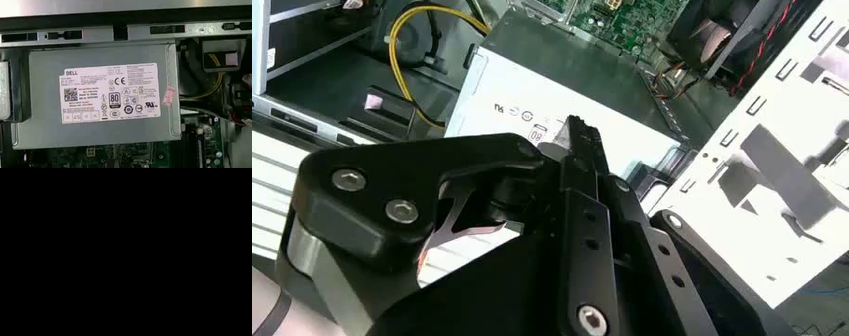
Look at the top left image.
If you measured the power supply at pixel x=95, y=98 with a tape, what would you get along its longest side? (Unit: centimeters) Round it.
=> I make the power supply at pixel x=95, y=98 about 11 centimeters.
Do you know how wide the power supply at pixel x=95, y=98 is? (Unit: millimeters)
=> It measures about 77 millimeters.
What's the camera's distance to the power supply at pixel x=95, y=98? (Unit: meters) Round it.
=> 0.22 meters, roughly.
